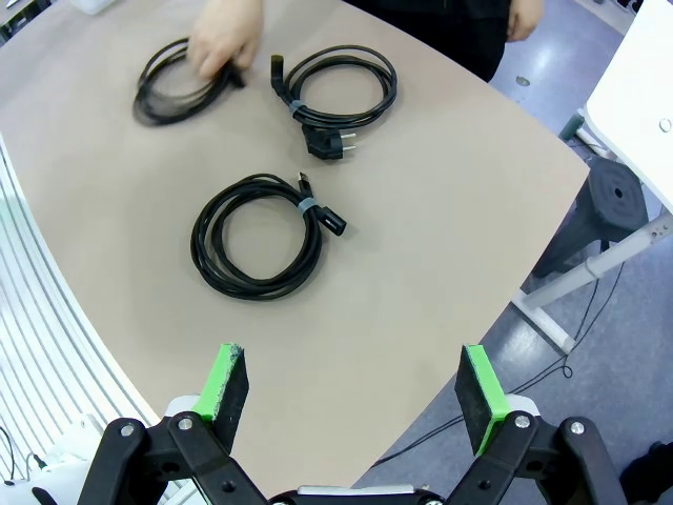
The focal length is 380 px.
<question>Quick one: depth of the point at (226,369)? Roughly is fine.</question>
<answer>I'd estimate 113 millimeters.</answer>
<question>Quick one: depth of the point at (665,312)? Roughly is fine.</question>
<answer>I'd estimate 1243 millimeters.</answer>
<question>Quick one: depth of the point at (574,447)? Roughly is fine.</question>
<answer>I'd estimate 75 millimeters.</answer>
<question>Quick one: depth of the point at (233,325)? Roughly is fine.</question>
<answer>I'd estimate 369 millimeters.</answer>
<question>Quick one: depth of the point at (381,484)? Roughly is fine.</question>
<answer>I'd estimate 1091 millimeters.</answer>
